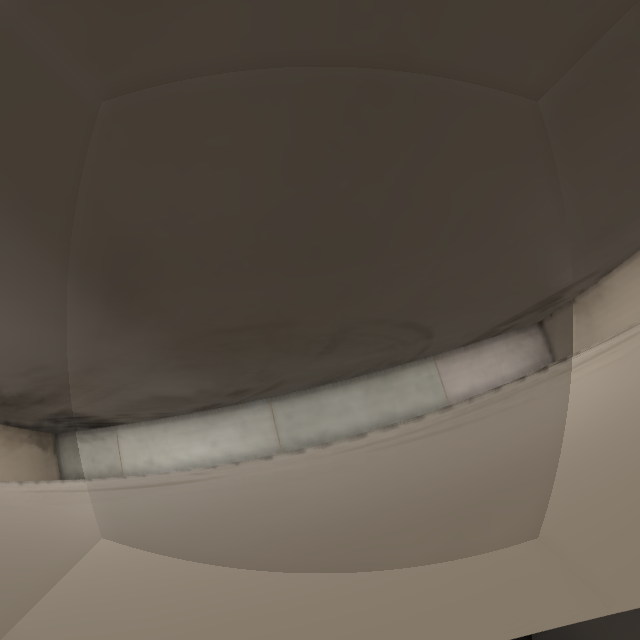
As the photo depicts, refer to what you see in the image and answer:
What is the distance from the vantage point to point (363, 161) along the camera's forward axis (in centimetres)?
18.2

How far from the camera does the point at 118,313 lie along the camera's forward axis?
0.266 m

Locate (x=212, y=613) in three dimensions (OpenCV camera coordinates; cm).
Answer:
(-0.9, 2.4, 1.8)

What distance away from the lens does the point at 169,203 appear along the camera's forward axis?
172 millimetres

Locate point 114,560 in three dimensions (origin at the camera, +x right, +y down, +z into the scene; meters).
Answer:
(-0.030, 0.035, 0.031)

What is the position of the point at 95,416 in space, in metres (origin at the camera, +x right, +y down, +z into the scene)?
(-0.562, 0.242, 0.647)

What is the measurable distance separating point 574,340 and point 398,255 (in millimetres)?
933

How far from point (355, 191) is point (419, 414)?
0.797 metres

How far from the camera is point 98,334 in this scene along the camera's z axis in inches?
11.43

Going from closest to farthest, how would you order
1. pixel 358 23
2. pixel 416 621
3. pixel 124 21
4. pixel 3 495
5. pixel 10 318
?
pixel 416 621, pixel 124 21, pixel 358 23, pixel 3 495, pixel 10 318

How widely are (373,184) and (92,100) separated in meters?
0.176

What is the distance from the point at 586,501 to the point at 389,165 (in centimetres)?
20.8

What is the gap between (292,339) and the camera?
0.461 m

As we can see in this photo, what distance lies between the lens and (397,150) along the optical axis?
0.584ft

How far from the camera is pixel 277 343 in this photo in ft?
1.512

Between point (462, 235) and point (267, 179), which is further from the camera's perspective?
point (462, 235)

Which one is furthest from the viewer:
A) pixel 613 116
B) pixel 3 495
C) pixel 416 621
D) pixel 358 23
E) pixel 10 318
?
pixel 10 318

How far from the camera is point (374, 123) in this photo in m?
0.155

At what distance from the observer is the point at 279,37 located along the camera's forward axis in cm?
9.8

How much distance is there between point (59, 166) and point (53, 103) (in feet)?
0.127

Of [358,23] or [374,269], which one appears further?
[374,269]

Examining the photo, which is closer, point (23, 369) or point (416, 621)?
point (416, 621)

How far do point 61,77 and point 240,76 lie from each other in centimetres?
8.2
